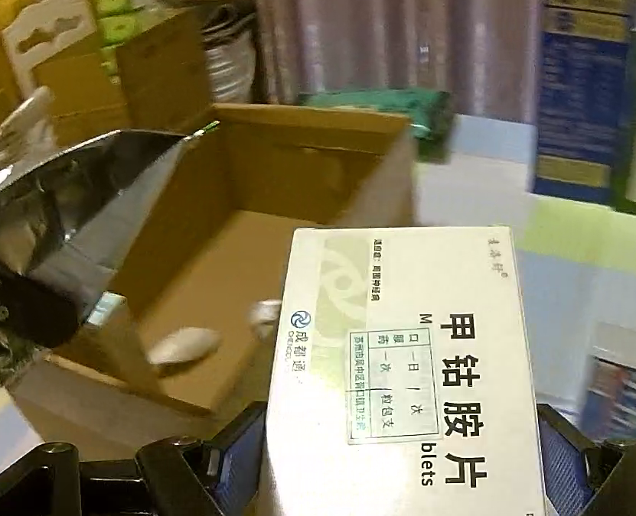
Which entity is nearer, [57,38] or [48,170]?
[48,170]

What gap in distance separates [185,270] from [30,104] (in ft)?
2.457

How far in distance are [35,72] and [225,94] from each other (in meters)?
0.568

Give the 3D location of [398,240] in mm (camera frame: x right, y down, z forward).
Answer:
(23, -5, 160)

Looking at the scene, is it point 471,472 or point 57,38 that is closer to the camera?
point 471,472

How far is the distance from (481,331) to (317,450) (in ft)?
0.164

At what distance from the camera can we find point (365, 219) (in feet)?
1.294

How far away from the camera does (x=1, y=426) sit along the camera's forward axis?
41.1 centimetres

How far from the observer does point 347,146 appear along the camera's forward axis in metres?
0.510

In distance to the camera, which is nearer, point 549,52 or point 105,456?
point 105,456

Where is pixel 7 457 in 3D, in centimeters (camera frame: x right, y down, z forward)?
(-25.1, 15.2, 38.4)

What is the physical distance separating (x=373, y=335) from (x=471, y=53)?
1484 millimetres

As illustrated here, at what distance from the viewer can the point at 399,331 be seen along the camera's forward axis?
14.1 cm

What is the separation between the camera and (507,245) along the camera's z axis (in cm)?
15.3

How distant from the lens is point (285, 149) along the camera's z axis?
0.544 metres

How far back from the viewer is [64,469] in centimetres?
8.0

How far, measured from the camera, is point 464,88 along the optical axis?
151.2 cm

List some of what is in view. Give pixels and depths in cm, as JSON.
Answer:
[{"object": "white medicine box", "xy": [402, 384], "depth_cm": 13.1}]
